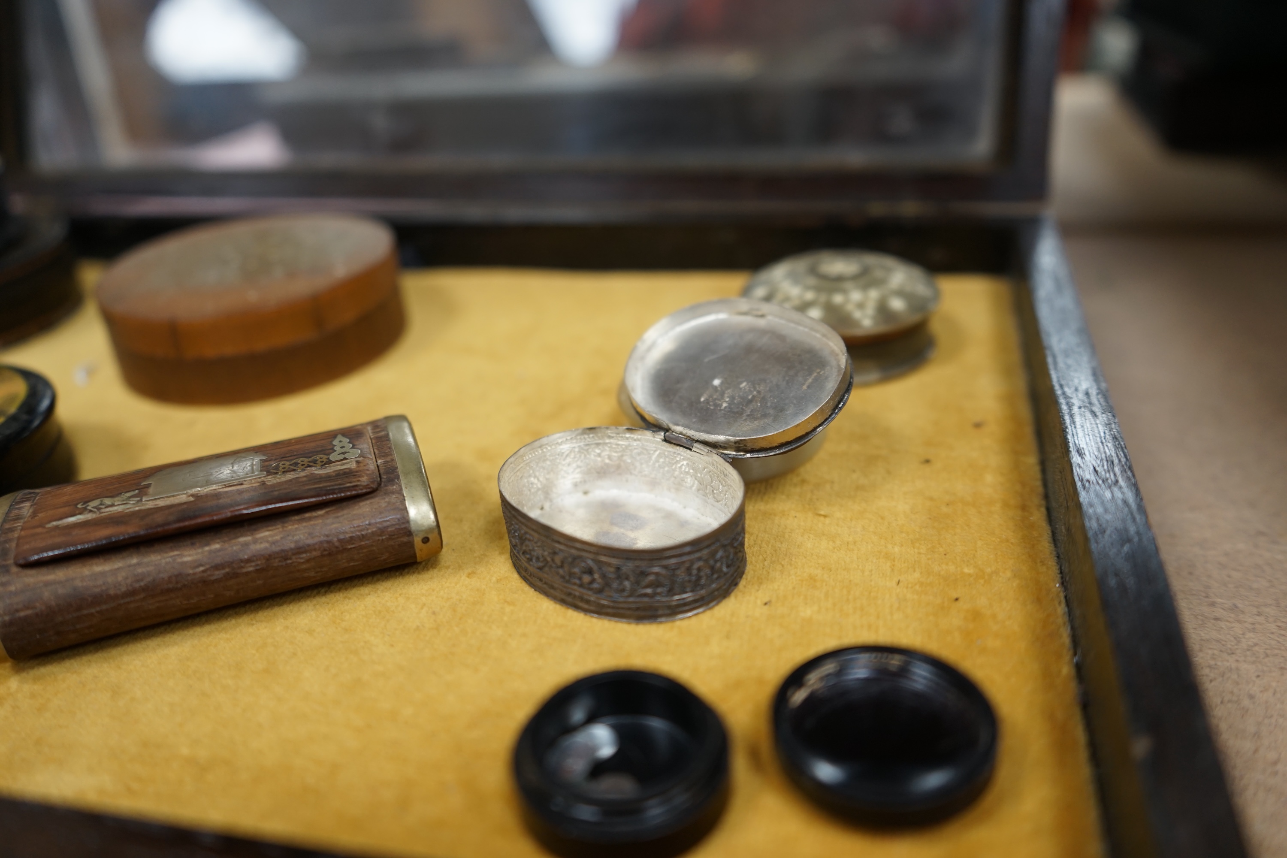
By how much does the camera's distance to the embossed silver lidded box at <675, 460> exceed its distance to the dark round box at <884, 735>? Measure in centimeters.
4.9
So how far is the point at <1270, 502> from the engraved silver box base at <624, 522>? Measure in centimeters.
13.8
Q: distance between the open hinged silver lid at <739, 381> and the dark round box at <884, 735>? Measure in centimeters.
8.4
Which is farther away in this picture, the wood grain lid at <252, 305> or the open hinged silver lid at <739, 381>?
wood grain lid
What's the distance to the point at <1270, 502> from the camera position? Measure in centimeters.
27.2
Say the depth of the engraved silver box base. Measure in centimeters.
24.1
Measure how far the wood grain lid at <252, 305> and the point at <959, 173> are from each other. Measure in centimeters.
18.6
